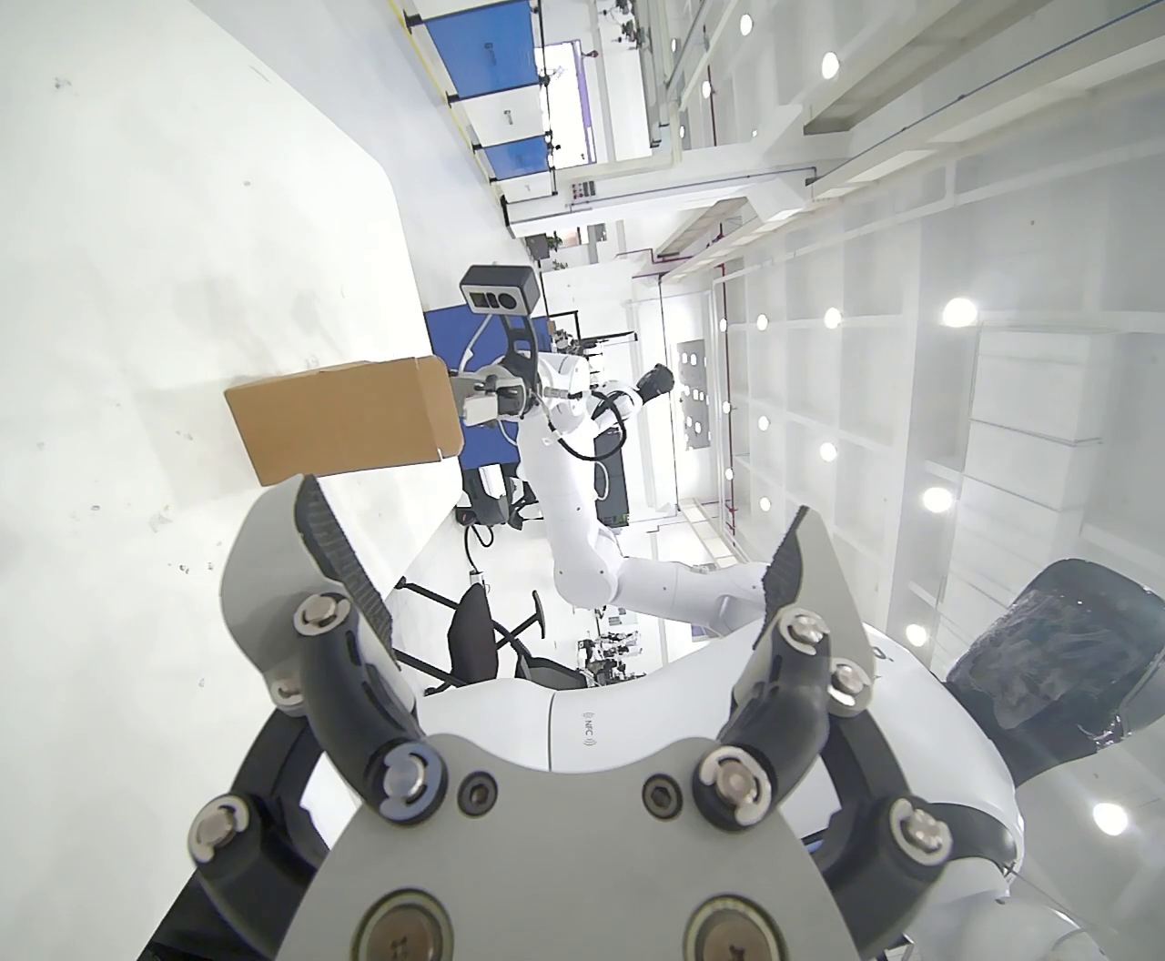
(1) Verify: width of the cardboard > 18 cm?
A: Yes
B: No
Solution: B
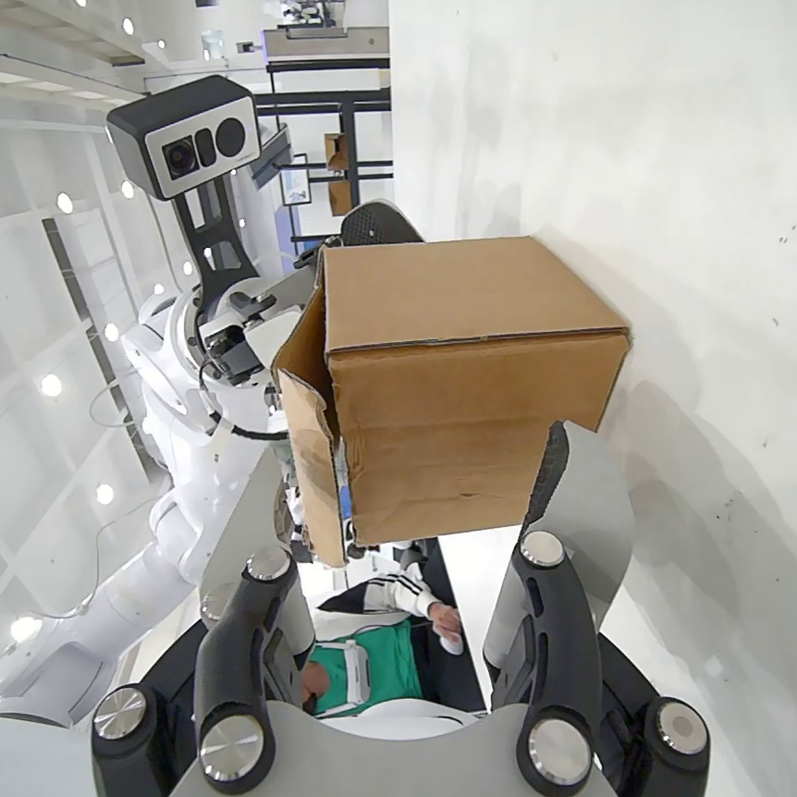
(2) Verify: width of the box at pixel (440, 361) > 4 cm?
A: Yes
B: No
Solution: A
